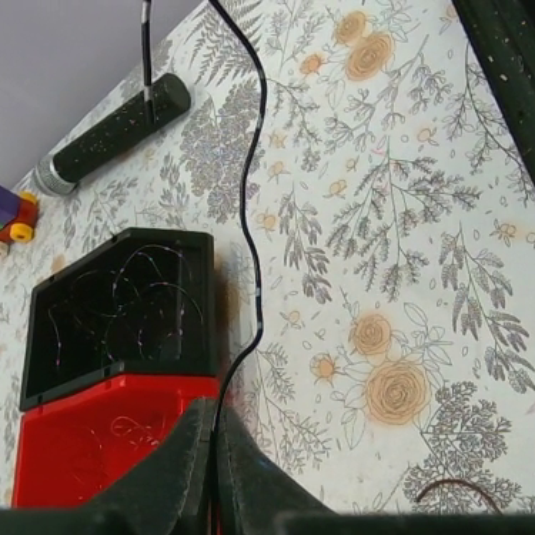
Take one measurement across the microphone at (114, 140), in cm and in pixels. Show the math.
True span ≈ 3.8 cm
Edge pixels: (101, 121), (122, 152)
Span in the image = √((122 - 101)² + (152 - 121)²) = 37 px
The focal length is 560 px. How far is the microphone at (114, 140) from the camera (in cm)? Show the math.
Distance = focal length × true span / span in the image = 560 × 3.8 / 37 = 57.5 cm
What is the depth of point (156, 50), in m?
0.642
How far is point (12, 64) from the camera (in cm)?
69.9
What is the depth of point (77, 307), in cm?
51.7
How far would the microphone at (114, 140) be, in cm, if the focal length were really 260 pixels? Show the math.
Distance = focal length × true span / span in the image = 260 × 3.8 / 37 = 26.7 cm
